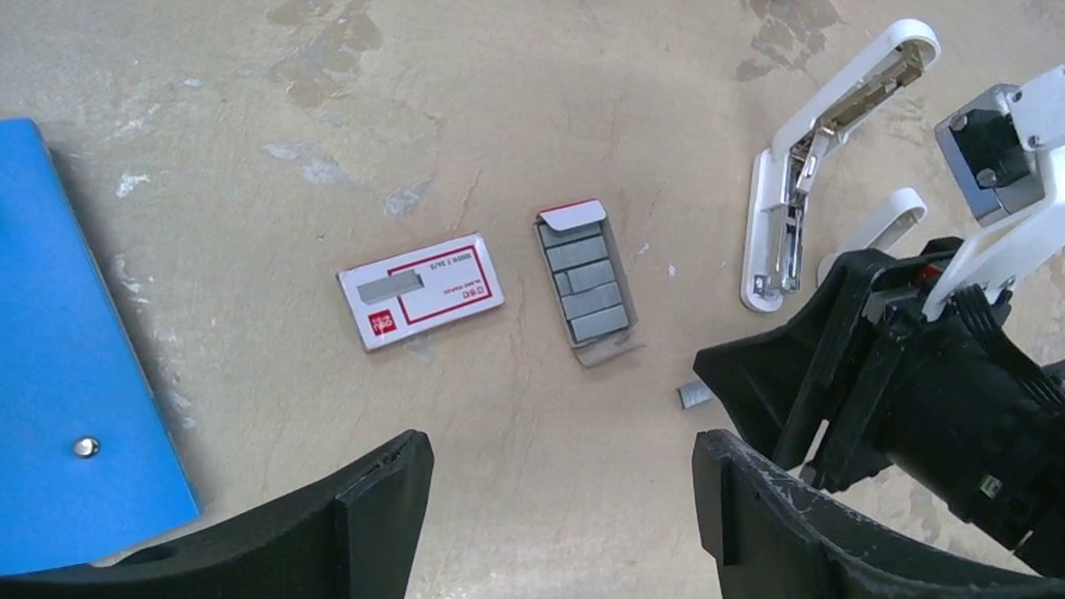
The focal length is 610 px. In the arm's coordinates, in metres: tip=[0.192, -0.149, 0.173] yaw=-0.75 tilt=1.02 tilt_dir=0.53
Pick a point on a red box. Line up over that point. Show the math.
Red box: pixel (418, 289)
Going straight down, the gripper lands at: (438, 430)
Gap right in the image ≈ -0.015 m
Gap up in the image ≈ 0.064 m
Image right, in the arm's axes = (cos(yaw), sin(yaw)) = (cos(-0.75), sin(-0.75)) = (0.732, -0.682)
Image up, in the arm's axes = (-sin(yaw), cos(yaw)) = (0.682, 0.732)
Move = gap right · image right + gap up · image up = -0.015 · (0.732, -0.682) + 0.064 · (0.682, 0.732) = (0.033, 0.057) m
New position = tip + move = (0.192, -0.149) + (0.033, 0.057) = (0.225, -0.092) m
Length of the move = √(0.033² + 0.057²) = 0.066 m
Already lined up (within 0.02 m)? 0.066 ≥ 0.02, so no
